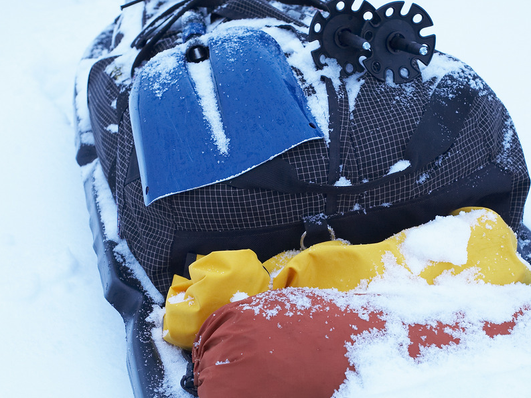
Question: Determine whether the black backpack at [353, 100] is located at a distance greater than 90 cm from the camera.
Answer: Yep.

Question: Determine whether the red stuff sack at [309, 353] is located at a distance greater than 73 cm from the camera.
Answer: Yep.

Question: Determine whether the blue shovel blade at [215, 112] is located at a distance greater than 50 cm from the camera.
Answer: Yep.

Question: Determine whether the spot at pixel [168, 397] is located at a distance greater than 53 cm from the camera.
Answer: Yep.

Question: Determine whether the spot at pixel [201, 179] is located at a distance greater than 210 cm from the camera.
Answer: Nope.

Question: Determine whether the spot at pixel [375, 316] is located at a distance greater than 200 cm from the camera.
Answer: Nope.

